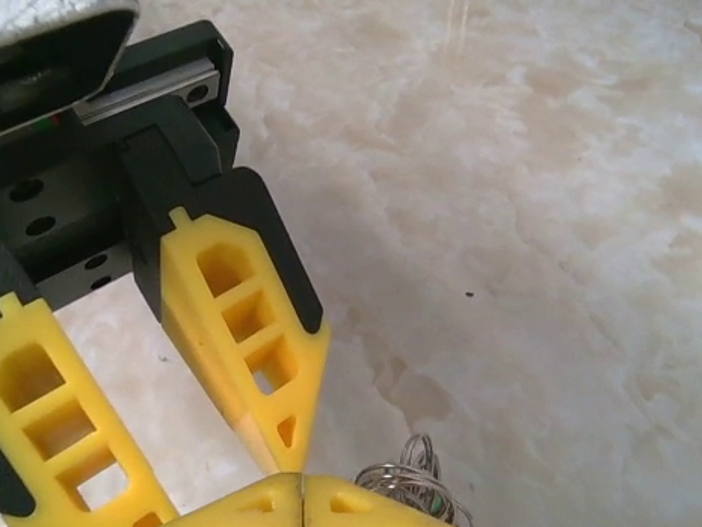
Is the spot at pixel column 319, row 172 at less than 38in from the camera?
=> Yes
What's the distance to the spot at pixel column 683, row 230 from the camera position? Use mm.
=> 354mm
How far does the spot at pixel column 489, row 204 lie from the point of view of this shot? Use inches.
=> 14.6in
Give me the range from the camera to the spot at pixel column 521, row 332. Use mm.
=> 310mm
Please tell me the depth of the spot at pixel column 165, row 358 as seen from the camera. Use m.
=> 0.300m
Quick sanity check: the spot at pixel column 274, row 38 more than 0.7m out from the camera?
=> No
